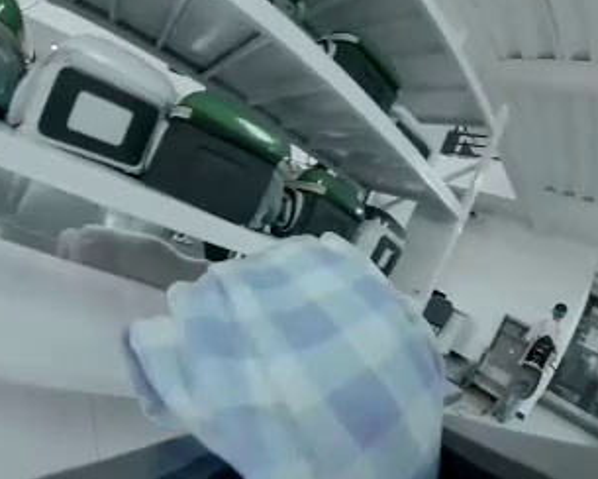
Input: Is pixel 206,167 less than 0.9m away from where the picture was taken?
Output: yes
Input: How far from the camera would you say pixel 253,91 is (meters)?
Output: 0.950m
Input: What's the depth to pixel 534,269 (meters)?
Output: 3.614m
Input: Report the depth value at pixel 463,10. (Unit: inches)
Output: 57.6in
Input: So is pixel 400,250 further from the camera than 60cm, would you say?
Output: yes
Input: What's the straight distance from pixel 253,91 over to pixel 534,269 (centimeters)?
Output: 463.2cm
